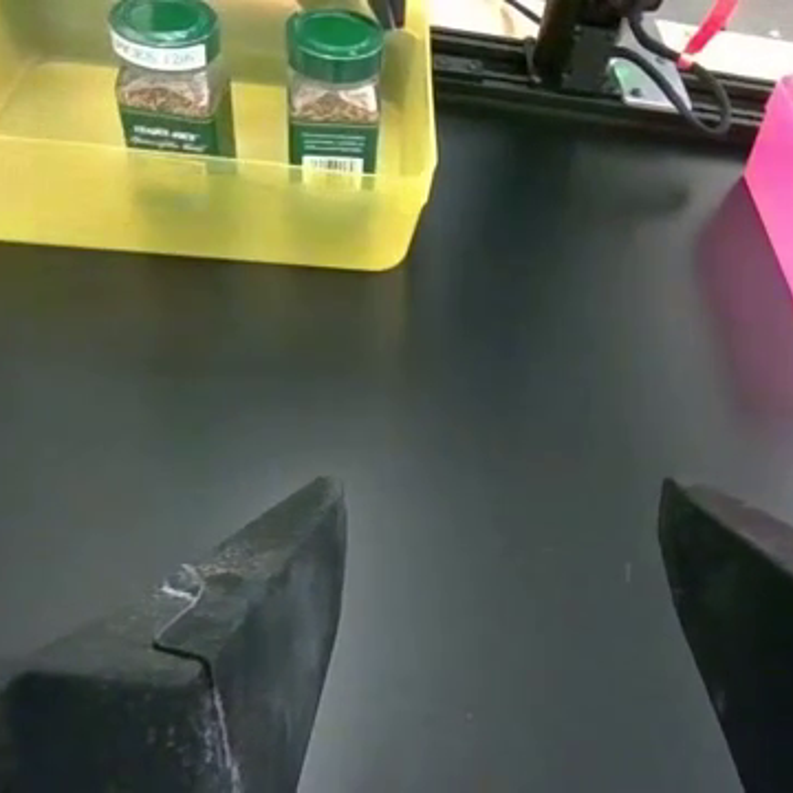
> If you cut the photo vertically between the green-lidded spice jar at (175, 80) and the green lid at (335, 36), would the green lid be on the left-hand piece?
No
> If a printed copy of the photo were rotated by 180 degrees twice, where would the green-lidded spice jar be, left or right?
Left
